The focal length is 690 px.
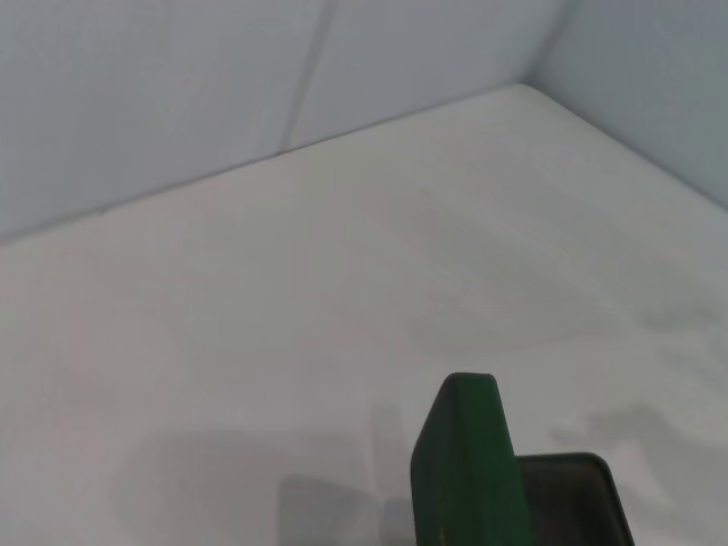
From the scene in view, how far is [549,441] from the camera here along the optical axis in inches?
14.33

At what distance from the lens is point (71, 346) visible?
309 mm

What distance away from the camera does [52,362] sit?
0.300m

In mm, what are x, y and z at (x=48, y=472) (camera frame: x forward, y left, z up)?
(267, 117, -75)

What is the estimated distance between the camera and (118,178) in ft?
1.202

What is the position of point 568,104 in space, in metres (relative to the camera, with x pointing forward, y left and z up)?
(0.717, -0.218, 0.177)

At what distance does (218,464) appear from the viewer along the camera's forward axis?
292 mm

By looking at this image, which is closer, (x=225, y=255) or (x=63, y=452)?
(x=63, y=452)

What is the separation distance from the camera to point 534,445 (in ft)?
1.176

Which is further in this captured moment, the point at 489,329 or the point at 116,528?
the point at 489,329

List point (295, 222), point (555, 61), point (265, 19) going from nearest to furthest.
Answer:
point (265, 19), point (295, 222), point (555, 61)

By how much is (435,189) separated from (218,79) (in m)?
0.196

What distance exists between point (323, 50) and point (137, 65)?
139mm

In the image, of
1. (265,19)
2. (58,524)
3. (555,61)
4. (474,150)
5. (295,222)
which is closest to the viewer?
(58,524)

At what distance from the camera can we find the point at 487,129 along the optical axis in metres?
0.620

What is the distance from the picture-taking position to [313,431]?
1.049 ft

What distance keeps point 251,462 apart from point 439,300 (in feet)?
0.550

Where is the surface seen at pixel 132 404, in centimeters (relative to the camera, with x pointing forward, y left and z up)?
(29.9, 9.6, -5.5)

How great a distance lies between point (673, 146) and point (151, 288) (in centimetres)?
53.4

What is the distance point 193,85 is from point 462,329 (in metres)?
0.201

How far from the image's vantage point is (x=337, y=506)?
29.6 centimetres

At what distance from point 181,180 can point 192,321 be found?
0.104 meters

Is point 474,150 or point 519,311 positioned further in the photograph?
point 474,150
